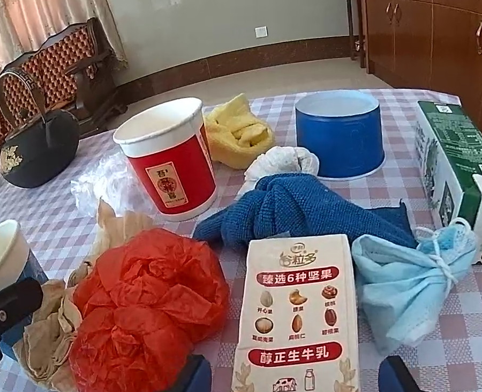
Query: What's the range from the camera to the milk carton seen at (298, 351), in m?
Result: 0.11
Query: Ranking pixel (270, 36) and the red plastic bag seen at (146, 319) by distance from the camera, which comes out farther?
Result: pixel (270, 36)
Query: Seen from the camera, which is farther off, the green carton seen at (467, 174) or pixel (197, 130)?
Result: pixel (197, 130)
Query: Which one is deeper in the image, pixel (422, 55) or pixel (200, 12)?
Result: pixel (200, 12)
